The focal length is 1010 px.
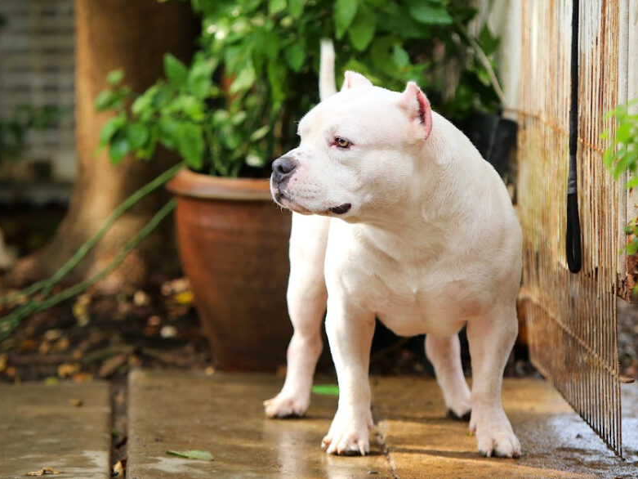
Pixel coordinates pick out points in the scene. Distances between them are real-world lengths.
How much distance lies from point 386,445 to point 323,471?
1.12ft

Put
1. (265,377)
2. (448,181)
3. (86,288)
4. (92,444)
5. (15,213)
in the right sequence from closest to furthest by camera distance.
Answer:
(448,181), (92,444), (265,377), (86,288), (15,213)

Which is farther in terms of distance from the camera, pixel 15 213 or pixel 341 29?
pixel 15 213

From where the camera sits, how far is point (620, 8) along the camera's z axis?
283 centimetres

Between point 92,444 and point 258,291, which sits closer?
point 92,444

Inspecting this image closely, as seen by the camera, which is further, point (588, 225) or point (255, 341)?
point (255, 341)

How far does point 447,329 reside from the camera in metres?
3.24

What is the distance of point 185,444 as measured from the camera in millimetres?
3425

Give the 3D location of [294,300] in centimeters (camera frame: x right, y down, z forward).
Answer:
(-9, 22, 365)

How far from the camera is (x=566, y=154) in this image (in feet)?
10.9

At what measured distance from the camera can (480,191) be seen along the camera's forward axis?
3005 millimetres

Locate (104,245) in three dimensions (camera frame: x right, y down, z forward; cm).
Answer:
(-127, 4, 598)

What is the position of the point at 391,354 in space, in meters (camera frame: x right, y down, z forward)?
(0.36, 0.57, 4.99)

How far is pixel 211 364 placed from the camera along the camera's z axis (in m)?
5.10

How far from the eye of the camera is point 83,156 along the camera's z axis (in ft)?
20.0

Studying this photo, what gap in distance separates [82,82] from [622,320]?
3.41 metres

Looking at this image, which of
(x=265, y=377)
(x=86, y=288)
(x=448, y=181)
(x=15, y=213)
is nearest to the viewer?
(x=448, y=181)

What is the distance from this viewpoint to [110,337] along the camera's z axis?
535 centimetres

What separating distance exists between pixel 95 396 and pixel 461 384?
152 centimetres

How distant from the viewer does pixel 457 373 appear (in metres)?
3.71

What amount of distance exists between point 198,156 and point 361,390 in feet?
5.67

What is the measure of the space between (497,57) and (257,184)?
4.06 ft

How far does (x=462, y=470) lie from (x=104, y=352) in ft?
8.64
